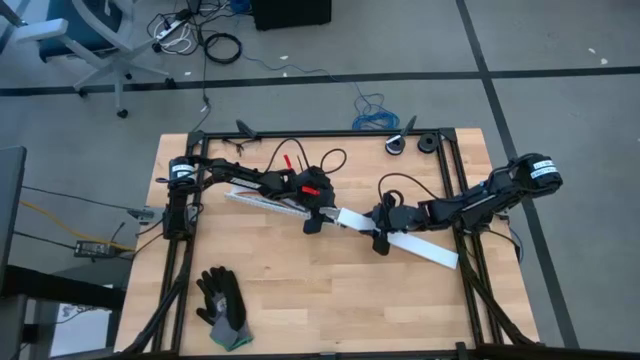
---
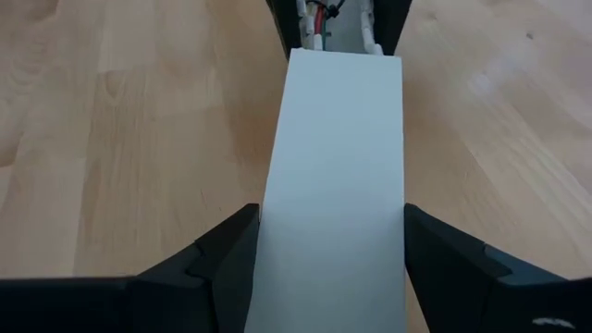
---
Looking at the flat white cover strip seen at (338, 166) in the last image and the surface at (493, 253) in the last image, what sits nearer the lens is the surface at (493, 253) in the last image.
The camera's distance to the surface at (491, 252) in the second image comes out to 2.8 inches.
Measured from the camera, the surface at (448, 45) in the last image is 8.7 inches away.
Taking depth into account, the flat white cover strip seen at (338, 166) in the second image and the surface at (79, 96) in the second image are 7.8 inches apart.
